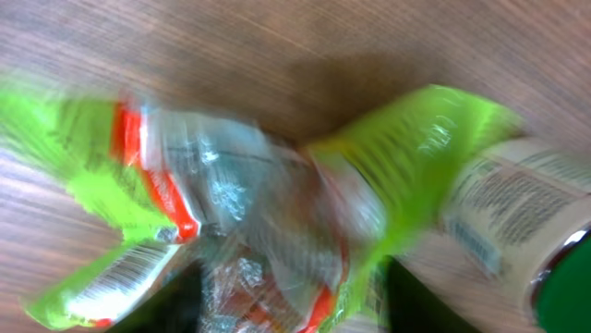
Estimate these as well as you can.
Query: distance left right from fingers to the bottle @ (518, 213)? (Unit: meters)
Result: About 0.086 m right, I think.
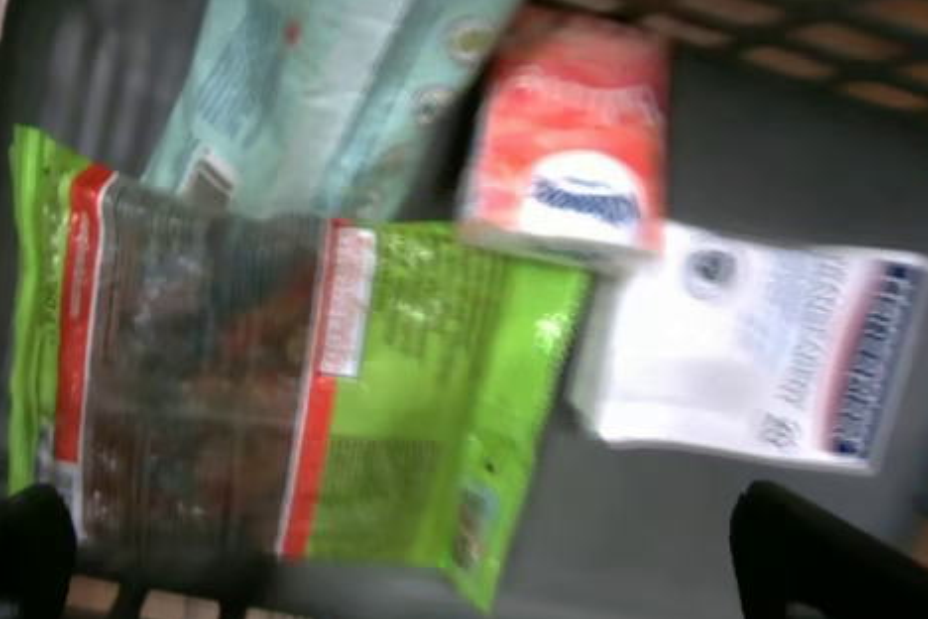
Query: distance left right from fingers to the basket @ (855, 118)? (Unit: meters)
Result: About 0.157 m right, I think.
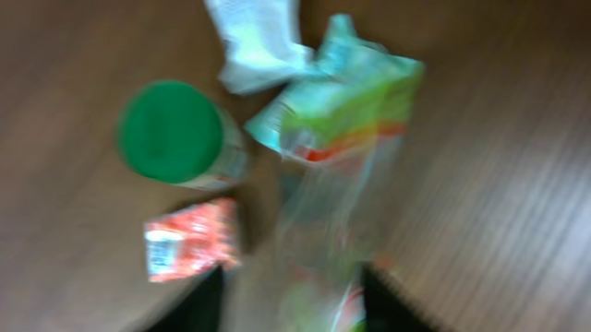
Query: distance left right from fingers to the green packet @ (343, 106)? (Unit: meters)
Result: About 0.041 m right, I think.
